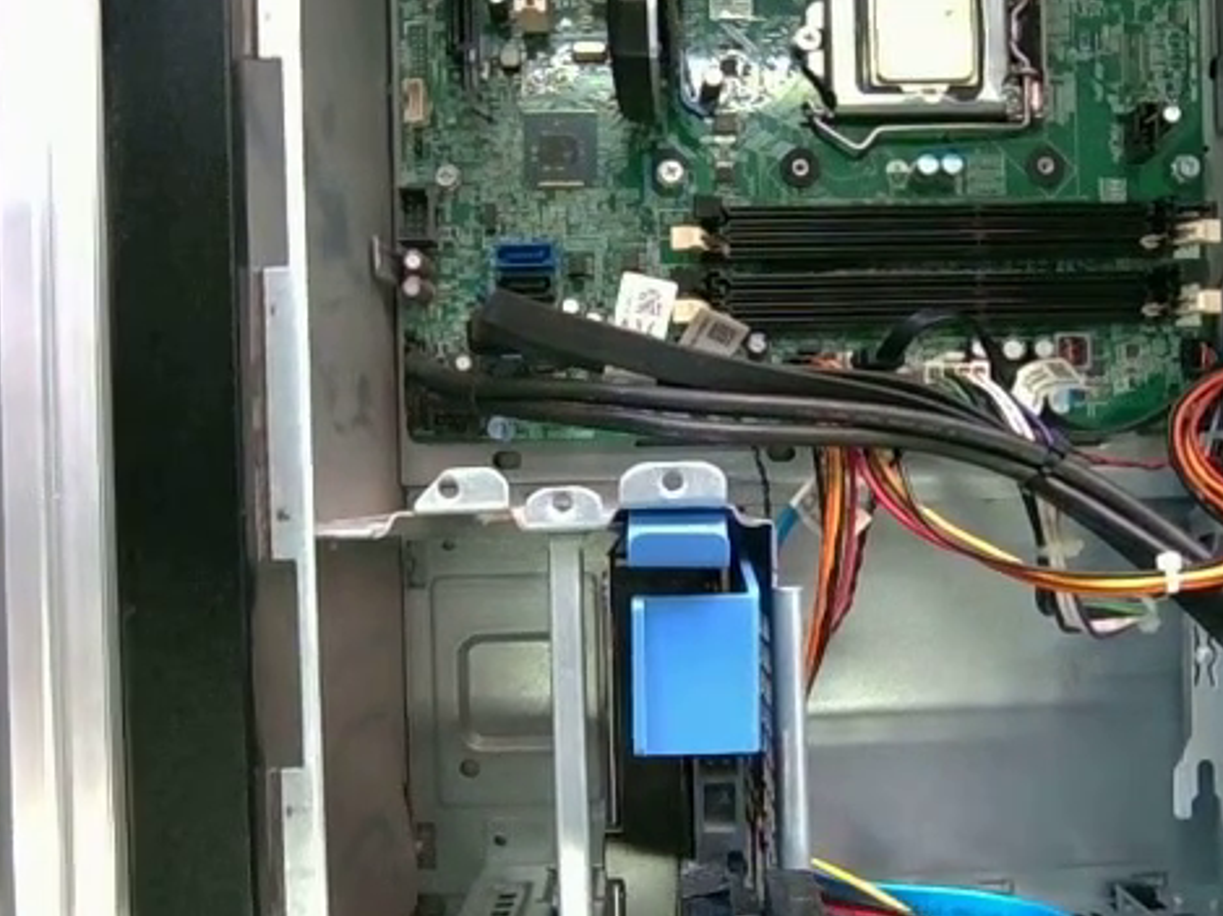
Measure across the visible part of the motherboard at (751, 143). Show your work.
Real size ≈ 24.3 cm
Edges: (400, 143), (1203, 143)
Size in pixels = 1203 - 400 = 803 px
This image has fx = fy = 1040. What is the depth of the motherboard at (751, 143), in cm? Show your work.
Depth = focal length × real size / size in pixels = 1040 × 24.3 / 803 = 31.5 cm
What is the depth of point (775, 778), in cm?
17.7
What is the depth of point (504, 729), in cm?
31.9
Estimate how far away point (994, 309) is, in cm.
30.3
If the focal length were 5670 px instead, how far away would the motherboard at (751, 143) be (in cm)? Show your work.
Depth = focal length × real size / size in pixels = 5670 × 24.3 / 803 = 171.6 cm
